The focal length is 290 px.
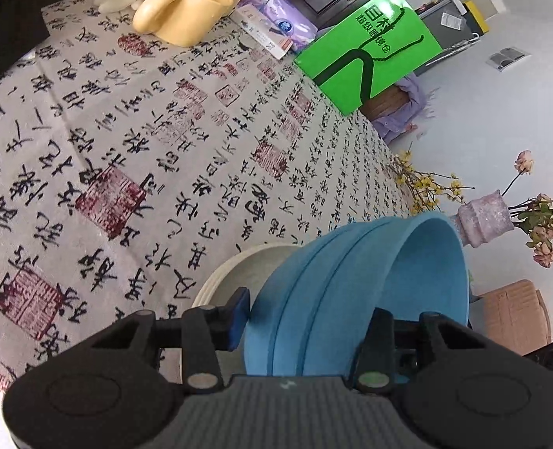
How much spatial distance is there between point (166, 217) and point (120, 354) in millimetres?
158

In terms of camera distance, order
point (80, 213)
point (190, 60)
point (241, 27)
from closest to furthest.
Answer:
1. point (80, 213)
2. point (190, 60)
3. point (241, 27)

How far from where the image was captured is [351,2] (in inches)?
135.09

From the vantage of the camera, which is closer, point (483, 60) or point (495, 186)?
point (495, 186)

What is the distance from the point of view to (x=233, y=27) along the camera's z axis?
1.397 feet

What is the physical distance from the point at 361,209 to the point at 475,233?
1.581ft

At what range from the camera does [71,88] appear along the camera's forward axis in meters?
0.181

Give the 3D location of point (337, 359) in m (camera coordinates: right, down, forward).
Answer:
(0.019, 0.043, 0.085)

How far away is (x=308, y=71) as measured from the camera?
0.556 meters

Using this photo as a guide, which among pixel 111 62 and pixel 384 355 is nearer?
pixel 384 355

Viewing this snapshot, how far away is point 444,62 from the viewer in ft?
7.626

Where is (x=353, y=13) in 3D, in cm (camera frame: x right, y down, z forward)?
(14.6, -41.3, 45.0)

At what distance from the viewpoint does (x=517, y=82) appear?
4.332 ft

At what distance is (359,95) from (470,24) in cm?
291.9

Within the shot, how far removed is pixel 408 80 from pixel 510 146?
0.729 metres

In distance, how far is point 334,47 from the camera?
50.8cm

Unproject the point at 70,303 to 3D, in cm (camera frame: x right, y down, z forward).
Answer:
(-12.2, 4.6, 13.7)

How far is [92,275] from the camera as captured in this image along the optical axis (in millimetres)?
155

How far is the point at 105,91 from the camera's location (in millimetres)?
206

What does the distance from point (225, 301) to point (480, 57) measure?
2.948 metres

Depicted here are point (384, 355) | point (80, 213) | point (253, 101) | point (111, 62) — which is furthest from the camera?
point (253, 101)

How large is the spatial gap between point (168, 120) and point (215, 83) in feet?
0.347

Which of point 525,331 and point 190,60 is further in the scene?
point 525,331
